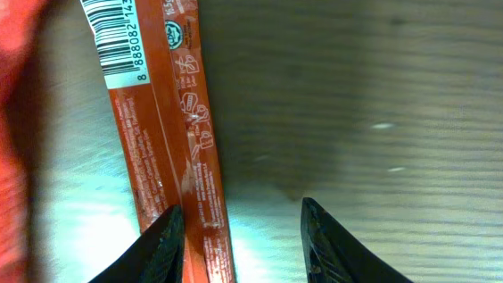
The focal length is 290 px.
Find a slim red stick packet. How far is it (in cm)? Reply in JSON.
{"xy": [173, 172], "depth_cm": 9.9}
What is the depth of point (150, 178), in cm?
9.9
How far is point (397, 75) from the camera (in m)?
0.100
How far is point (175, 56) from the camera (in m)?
0.092
